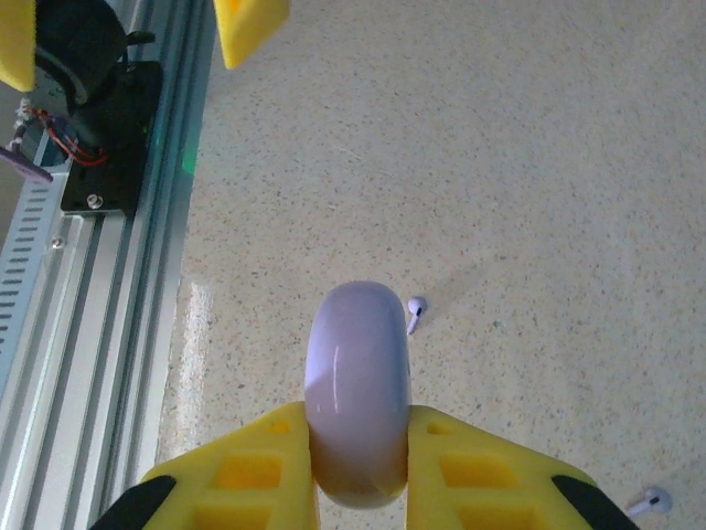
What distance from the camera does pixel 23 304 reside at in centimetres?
38.2

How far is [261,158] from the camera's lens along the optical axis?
44.5cm

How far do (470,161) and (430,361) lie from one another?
21.2 cm

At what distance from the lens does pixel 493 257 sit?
39.8 cm

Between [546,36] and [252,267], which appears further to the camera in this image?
[546,36]

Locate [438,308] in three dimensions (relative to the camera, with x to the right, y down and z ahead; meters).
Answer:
(0.073, 0.034, 0.379)

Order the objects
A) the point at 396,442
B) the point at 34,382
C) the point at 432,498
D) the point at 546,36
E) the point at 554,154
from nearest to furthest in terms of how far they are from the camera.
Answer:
the point at 432,498 < the point at 396,442 < the point at 34,382 < the point at 554,154 < the point at 546,36

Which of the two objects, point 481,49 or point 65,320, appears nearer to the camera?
point 65,320

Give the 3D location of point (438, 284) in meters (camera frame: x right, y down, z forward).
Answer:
(0.075, 0.013, 0.388)

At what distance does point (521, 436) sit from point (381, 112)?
346 millimetres

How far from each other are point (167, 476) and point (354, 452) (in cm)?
3.1

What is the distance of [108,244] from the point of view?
0.406 m

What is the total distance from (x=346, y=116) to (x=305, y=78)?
75 mm

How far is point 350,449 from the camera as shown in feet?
0.252

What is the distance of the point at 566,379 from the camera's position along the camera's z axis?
13.90 inches

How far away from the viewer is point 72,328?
14.73 inches

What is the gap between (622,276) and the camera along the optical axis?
0.390 m
